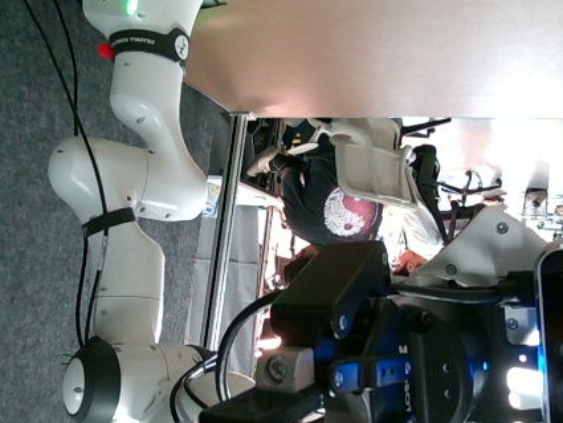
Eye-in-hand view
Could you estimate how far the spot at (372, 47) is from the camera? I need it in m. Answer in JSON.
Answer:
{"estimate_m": 1.04}
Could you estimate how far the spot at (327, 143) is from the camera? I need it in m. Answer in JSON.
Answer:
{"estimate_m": 2.33}
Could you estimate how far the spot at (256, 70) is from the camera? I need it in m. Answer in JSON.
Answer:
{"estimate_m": 1.22}
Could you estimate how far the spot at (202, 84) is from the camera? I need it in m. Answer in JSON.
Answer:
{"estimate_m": 1.33}
